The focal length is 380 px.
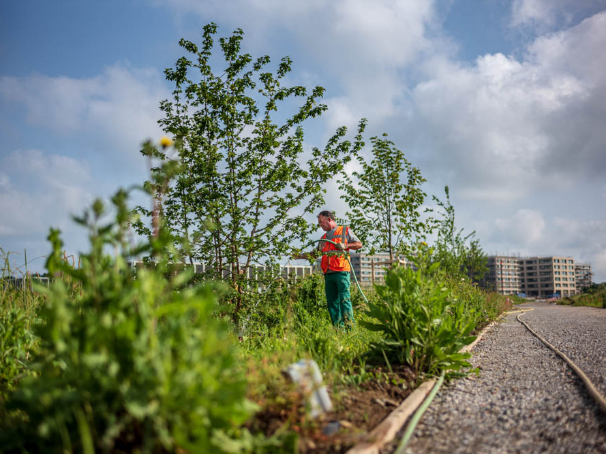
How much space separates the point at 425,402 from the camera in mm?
2650

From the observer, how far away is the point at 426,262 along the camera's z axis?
383 centimetres

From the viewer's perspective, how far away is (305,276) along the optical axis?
7.39m

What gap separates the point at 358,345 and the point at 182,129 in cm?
328

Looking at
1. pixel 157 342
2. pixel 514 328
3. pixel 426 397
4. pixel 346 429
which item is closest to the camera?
pixel 157 342

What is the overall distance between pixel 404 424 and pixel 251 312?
2.63m

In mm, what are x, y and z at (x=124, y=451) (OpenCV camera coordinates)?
(-739, 929, 1552)

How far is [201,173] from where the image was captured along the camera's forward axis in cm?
467

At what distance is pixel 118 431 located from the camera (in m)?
1.27

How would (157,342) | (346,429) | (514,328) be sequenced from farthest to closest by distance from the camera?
(514,328) → (346,429) → (157,342)

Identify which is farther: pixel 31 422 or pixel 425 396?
pixel 425 396

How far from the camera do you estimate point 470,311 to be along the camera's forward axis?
600cm

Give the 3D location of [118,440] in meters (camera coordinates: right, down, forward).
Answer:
(-0.78, 0.90, 1.58)

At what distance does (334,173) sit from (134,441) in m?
4.36

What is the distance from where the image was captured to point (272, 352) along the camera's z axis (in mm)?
3186

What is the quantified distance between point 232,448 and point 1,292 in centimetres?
429

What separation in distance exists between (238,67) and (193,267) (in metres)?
2.71

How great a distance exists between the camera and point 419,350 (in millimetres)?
3264

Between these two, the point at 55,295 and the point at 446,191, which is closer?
the point at 55,295

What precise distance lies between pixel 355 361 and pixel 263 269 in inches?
77.8

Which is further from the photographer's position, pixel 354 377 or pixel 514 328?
pixel 514 328

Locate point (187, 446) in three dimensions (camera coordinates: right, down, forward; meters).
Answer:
(-0.40, 0.77, 1.31)

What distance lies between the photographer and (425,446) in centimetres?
212
